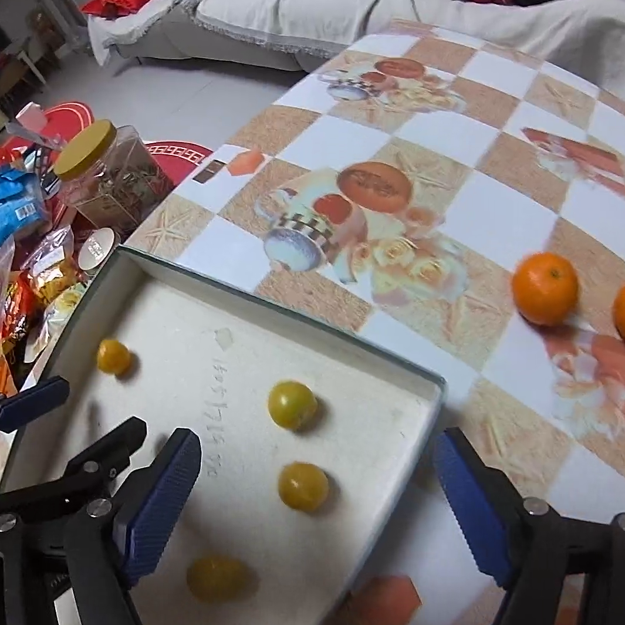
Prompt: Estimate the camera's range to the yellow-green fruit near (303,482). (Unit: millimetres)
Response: 146 mm.

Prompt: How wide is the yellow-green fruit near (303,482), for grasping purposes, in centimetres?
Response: 2.3 cm.

